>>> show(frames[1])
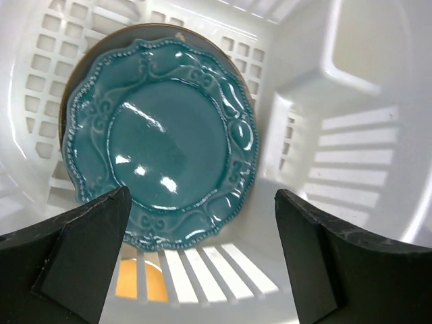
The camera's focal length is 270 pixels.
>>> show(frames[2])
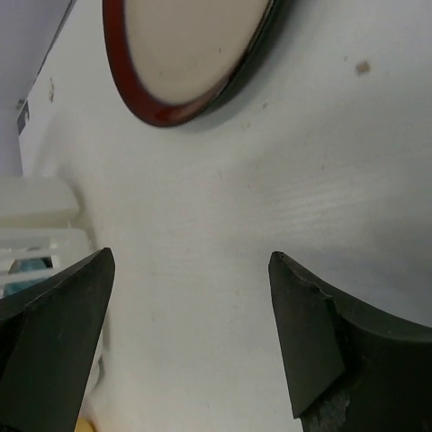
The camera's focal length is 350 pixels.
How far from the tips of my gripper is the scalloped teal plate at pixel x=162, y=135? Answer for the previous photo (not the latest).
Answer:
125 mm.
